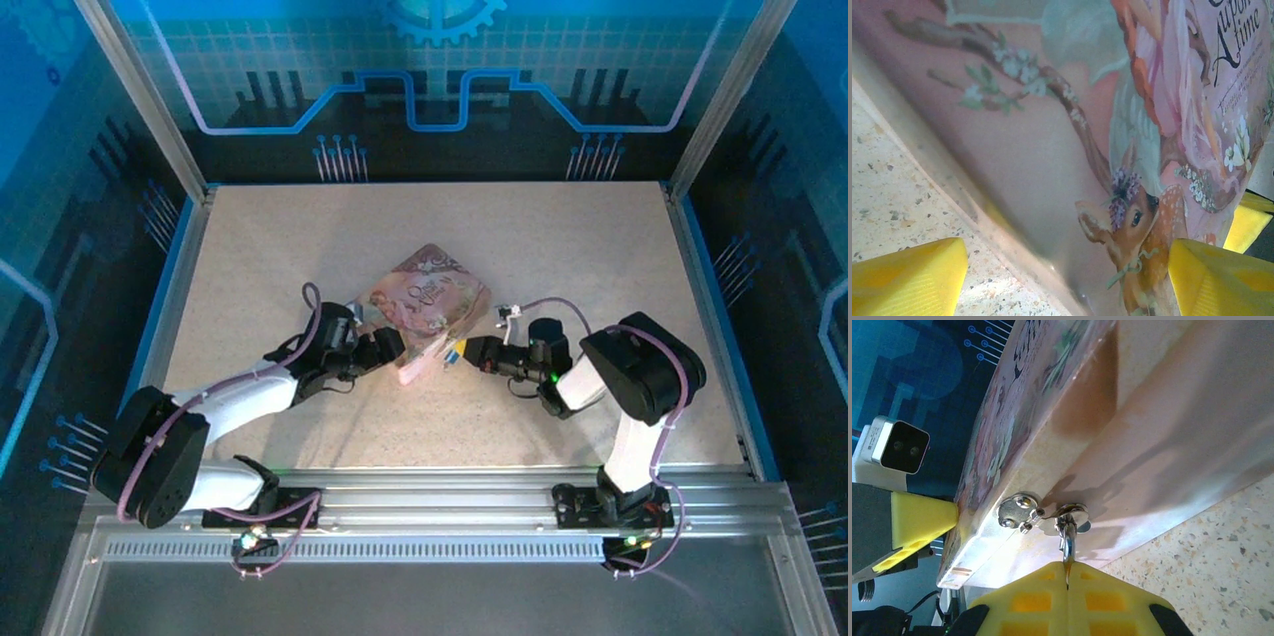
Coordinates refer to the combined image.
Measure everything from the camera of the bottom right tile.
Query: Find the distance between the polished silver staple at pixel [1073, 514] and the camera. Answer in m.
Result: It's about 0.093 meters away.
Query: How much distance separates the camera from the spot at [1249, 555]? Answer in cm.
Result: It's roughly 9.2 centimeters from the lens.
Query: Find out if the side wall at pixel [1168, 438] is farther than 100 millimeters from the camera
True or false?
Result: false
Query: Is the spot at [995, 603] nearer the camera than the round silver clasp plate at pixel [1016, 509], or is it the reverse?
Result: The nearer one is the spot at [995, 603].
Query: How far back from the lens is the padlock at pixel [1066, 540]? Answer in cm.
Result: 9.2 centimeters.
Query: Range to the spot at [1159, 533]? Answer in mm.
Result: I'd estimate 127 millimeters.
